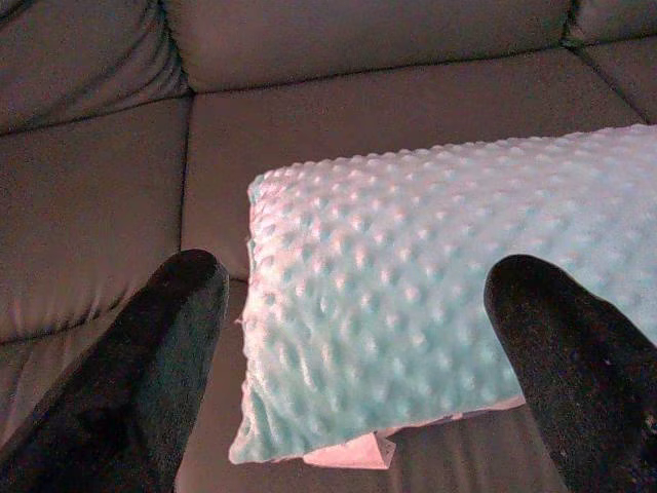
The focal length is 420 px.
the pillow near (431, 298) depth value - 19.0 centimetres.
range to point (488, 109) - 49.6 centimetres.
camera proximity point (576, 251) vs point (402, 97) - Point (576, 251).
